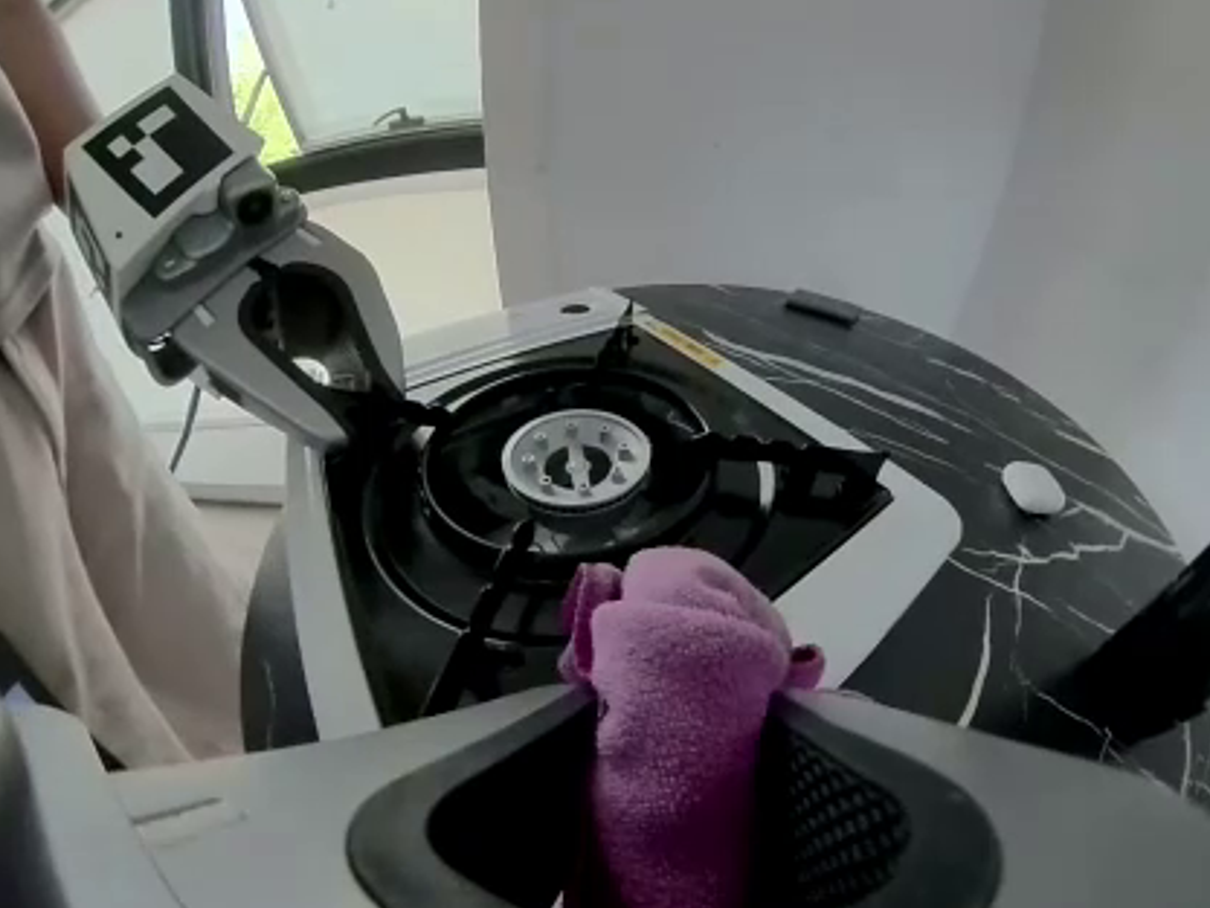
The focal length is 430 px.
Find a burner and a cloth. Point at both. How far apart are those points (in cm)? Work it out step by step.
Burner: pixel (567, 462), depth ≈ 20.5 cm
Cloth: pixel (683, 651), depth ≈ 8.7 cm
Difference across the image ≈ 6.8 cm
Depth difference = 20.5 − 8.7 = 11.8 cm
Straight-line distance = √(difference across the image² + depth difference²) = √(6.8² + 11.8²) = 13.6 cm
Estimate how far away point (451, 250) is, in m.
1.027
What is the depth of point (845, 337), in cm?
52.4
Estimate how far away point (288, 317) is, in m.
0.188
